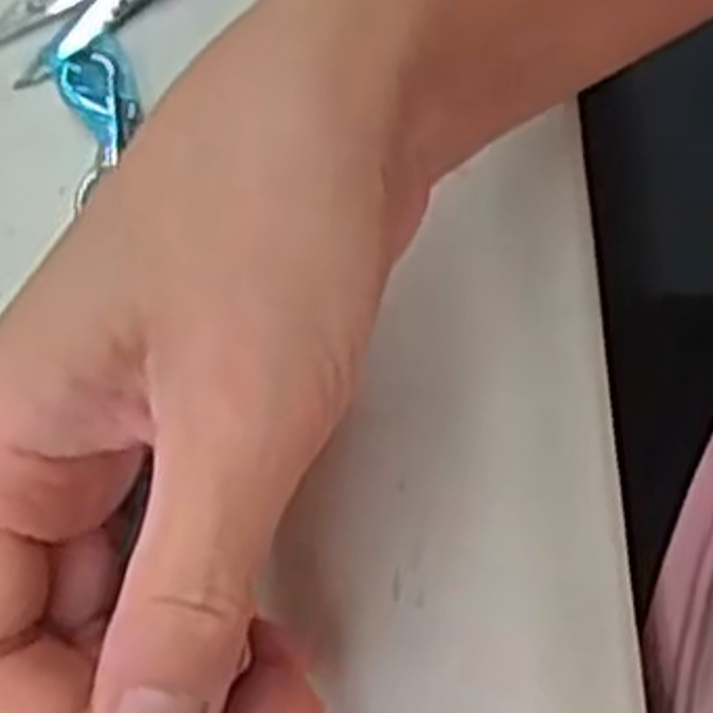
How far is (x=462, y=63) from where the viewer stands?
0.797ft

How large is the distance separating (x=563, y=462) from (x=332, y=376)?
0.095 meters

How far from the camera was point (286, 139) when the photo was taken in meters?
0.207

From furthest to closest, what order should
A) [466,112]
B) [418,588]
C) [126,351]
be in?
1. [418,588]
2. [466,112]
3. [126,351]

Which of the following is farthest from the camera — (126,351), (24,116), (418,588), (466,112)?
(24,116)

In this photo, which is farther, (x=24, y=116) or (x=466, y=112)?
(x=24, y=116)

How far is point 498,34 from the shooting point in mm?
247

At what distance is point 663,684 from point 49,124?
0.244 meters

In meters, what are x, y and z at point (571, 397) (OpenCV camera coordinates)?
(0.046, 0.009, 0.293)

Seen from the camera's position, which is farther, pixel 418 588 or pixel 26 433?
pixel 418 588

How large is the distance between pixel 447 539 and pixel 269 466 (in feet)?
0.284

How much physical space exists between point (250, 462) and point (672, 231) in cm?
31.0

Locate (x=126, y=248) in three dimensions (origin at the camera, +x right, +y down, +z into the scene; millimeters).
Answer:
(-36, -17, 211)

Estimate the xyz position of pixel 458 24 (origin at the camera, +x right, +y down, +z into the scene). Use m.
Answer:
(0.018, -0.058, 0.235)

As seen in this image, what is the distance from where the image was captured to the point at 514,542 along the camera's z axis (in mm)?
285

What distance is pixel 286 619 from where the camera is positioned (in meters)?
0.275

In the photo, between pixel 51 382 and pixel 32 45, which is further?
pixel 32 45

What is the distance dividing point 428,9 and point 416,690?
0.133m

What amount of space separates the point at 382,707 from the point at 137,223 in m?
0.116

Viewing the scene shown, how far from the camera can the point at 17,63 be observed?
1.058 feet

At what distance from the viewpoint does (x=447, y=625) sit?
0.915 ft

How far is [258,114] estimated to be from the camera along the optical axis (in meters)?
0.207

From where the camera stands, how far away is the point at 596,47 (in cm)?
27.8
